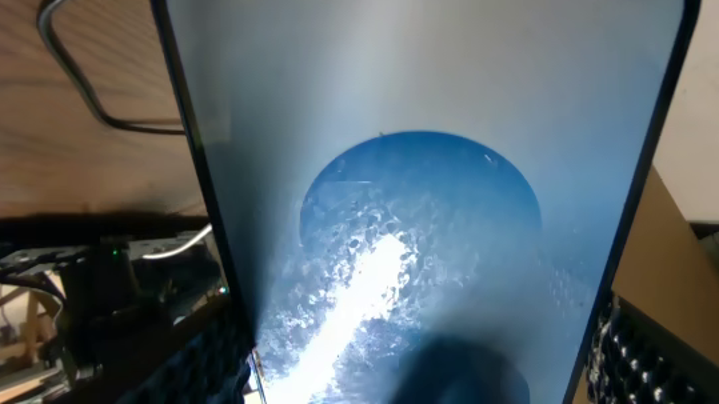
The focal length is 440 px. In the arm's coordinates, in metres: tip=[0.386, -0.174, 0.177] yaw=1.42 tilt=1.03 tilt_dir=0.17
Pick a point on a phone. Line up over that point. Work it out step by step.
Phone: pixel (424, 78)
Going straight down, the gripper lands at: (419, 317)
Offset right in the picture: about 0.020 m
Offset up in the picture: about 0.036 m
Picture right, in the arm's axes = (cos(yaw), sin(yaw)) = (cos(1.42), sin(1.42)) = (0.150, 0.989)
Picture up, in the arm's axes = (-sin(yaw), cos(yaw)) = (-0.989, 0.150)
Move = offset right * picture right + offset up * picture up = 0.020 * (0.150, 0.989) + 0.036 * (-0.989, 0.150) = (-0.033, 0.025) m
Goal = tip + move = (0.386, -0.174) + (-0.033, 0.025) = (0.353, -0.149) m
Length of the move = sqrt((-0.033)^2 + 0.025^2) = 0.041 m
Already lined up (within 0.02 m)? 0.041 >= 0.02, so no
